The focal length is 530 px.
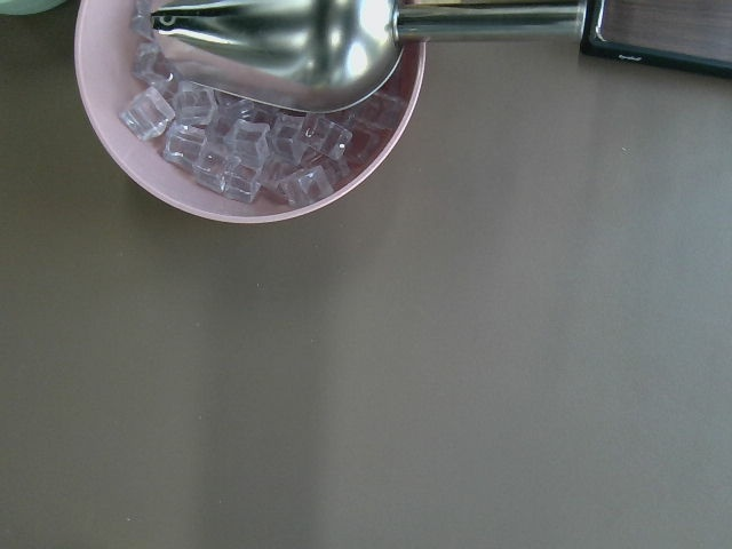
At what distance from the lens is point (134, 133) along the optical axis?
32.4cm

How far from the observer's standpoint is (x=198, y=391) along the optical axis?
398 millimetres

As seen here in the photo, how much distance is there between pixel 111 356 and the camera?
0.40 m

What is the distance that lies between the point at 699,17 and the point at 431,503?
404 mm

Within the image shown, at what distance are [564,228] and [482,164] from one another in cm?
7.7

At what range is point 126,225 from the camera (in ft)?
1.31

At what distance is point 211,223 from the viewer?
39.7cm

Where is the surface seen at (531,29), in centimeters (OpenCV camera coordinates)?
(8.1, -12.1, 26.2)

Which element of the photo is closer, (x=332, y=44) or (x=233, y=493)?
(x=332, y=44)

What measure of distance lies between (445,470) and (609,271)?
0.19m

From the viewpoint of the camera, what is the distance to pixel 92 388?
1.312 ft

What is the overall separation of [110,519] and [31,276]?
0.19m

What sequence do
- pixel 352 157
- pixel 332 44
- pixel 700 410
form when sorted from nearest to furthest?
pixel 332 44, pixel 352 157, pixel 700 410

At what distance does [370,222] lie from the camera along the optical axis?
0.39 metres

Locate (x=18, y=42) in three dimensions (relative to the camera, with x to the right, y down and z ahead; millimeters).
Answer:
(-264, -174, 398)

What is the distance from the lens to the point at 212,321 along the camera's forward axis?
398 millimetres

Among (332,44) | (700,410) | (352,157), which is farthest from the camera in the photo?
(700,410)

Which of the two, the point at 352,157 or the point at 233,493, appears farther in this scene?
the point at 233,493

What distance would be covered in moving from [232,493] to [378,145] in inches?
10.93

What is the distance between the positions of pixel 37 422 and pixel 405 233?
0.31 m

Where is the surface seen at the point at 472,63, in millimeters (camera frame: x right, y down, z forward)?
(78, -155, 391)

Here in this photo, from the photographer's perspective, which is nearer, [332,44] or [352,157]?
[332,44]

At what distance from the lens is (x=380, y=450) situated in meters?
0.40
